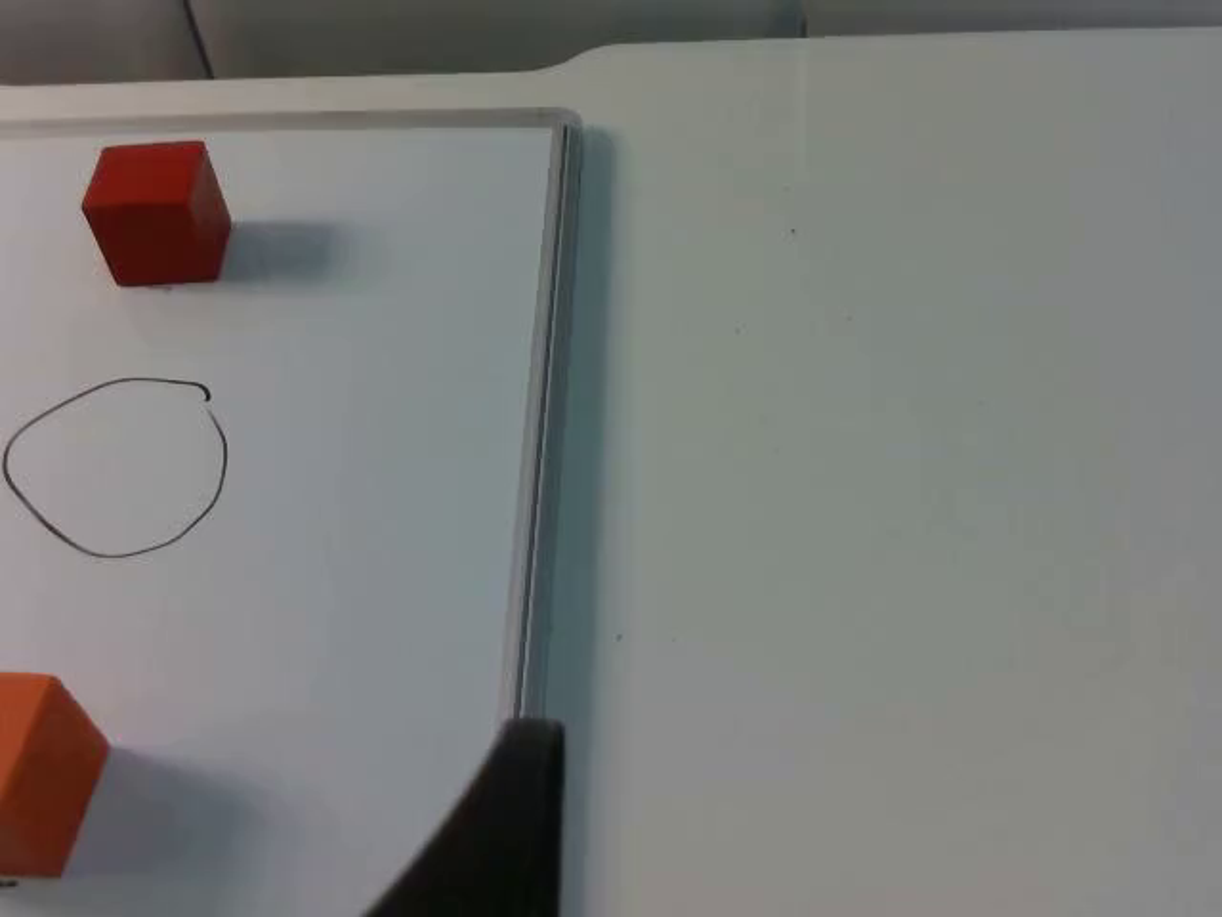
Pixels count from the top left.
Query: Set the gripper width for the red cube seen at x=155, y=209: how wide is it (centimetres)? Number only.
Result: 6.5
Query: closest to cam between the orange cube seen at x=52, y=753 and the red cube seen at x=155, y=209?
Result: orange cube
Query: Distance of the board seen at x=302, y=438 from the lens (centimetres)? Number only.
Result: 50.8
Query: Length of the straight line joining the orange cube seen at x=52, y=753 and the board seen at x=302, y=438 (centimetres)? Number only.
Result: 17.5
